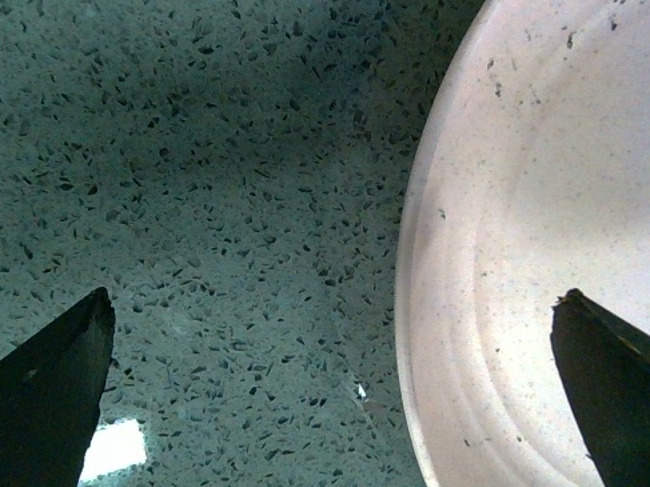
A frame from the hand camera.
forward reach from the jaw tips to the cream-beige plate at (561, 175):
1.7 in
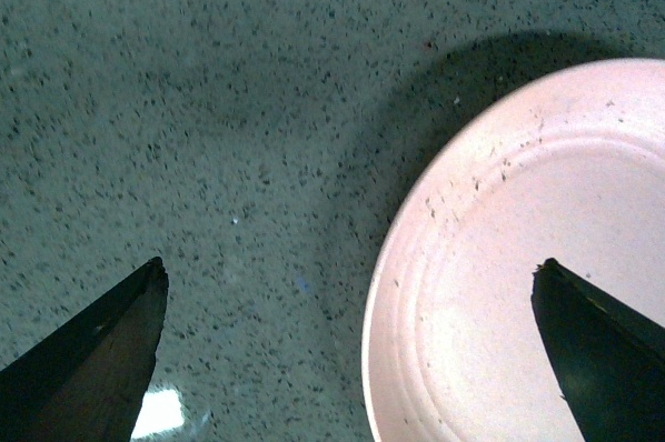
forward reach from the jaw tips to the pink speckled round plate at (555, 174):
3.8 in
